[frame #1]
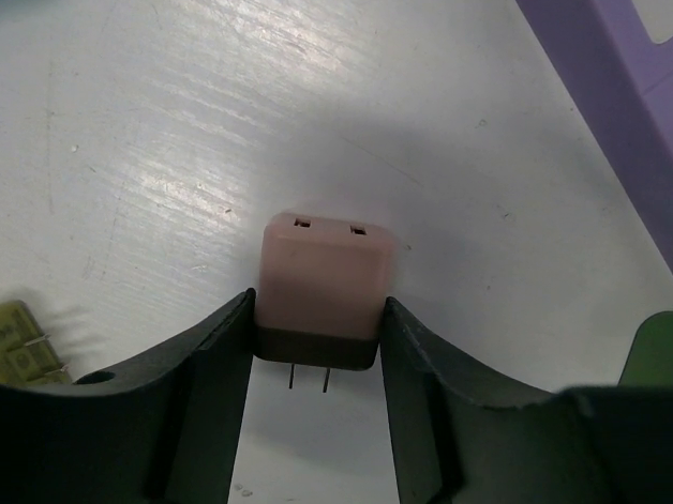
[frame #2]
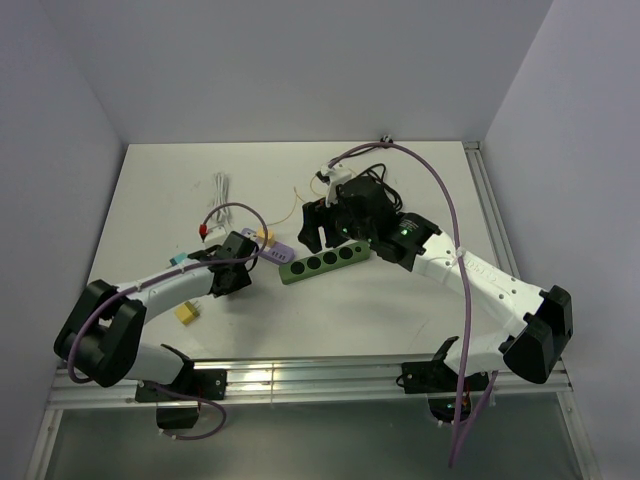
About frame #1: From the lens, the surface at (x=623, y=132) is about 0.125 metres away.
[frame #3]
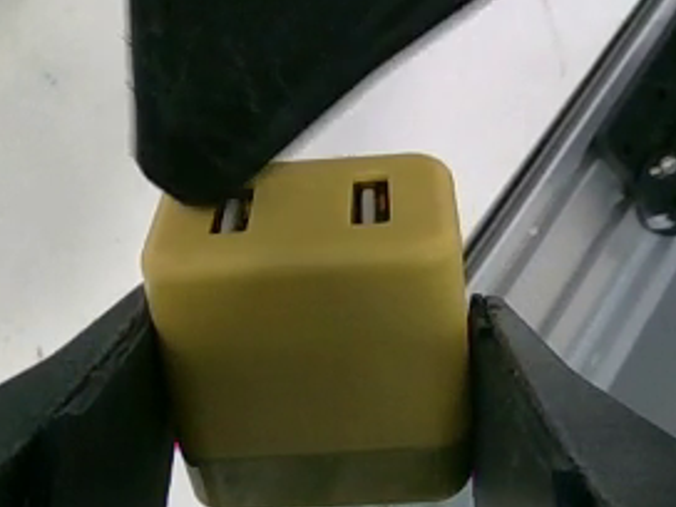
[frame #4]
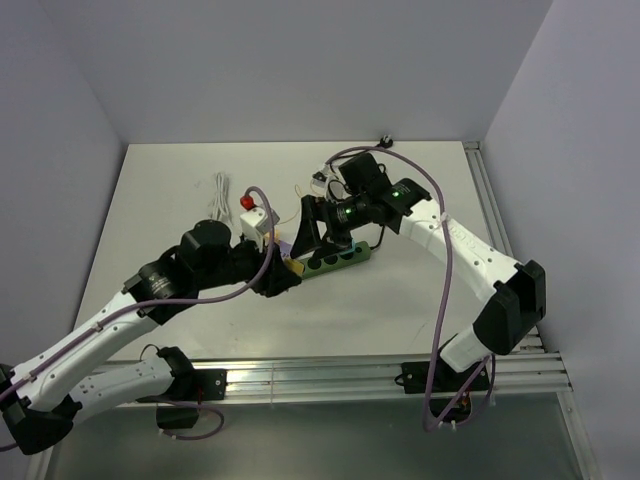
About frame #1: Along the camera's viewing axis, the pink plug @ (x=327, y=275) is 0.128 metres out.
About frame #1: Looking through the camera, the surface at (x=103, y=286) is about 0.154 metres away.
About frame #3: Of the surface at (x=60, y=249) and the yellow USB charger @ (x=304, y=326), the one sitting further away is the surface at (x=60, y=249).
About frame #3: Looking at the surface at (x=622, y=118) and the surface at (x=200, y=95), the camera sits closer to the surface at (x=200, y=95).
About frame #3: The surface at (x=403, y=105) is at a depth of 0.449 metres.
